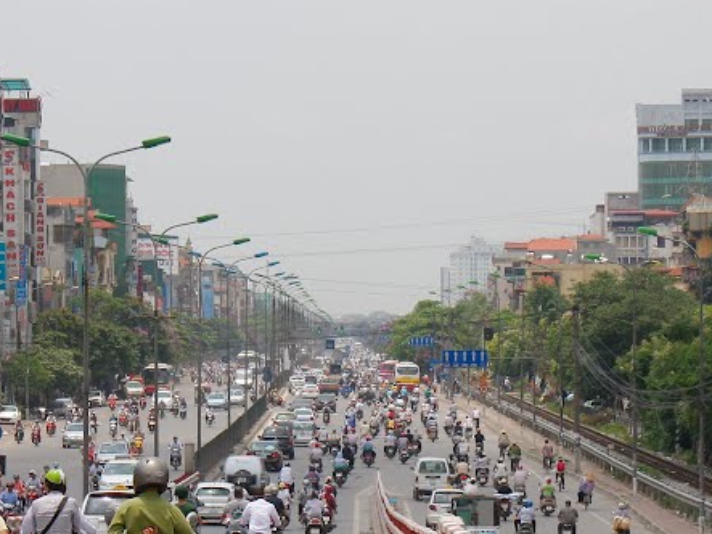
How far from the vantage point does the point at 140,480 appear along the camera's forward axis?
1501cm

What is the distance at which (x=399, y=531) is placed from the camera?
2929cm

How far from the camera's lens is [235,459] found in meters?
74.2

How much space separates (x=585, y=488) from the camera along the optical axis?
73.4m

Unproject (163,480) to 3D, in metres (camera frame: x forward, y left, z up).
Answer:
(15.04, 1.39, -1.54)

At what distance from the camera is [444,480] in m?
76.0

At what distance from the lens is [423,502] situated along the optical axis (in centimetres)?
7490

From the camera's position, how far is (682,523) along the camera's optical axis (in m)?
66.5

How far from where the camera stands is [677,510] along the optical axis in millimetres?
70289

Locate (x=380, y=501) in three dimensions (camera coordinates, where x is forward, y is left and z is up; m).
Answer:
(49.13, -0.57, -5.51)

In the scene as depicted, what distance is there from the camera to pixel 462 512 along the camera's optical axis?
2353 inches
